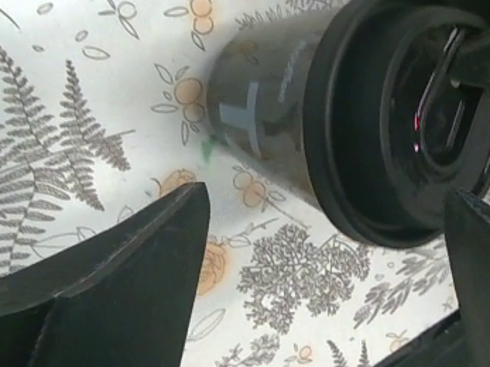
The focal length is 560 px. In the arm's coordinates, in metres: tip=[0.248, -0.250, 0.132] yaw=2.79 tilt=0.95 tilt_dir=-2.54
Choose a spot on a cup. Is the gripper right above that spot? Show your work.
Cup: at (338, 99)
Where the gripper would land: (159, 143)
Offset right in the image: about 0.011 m
Offset up in the image: about 0.025 m
Image right, in the arm's axes = (cos(yaw), sin(yaw)) = (cos(2.79), sin(2.79)) = (-0.939, 0.344)
Image up, in the arm's axes = (-sin(yaw), cos(yaw)) = (-0.344, -0.939)
Move = offset right * image right + offset up * image up = 0.011 * (-0.939, 0.344) + 0.025 * (-0.344, -0.939) = (-0.019, -0.020) m
Target = tip + move = (0.248, -0.250) + (-0.019, -0.020) = (0.229, -0.270) m
Distance to move = sqrt((-0.019)^2 + (-0.020)^2) = 0.028 m
Lined up (within 0.02 m)? 0.028 >= 0.02, so no
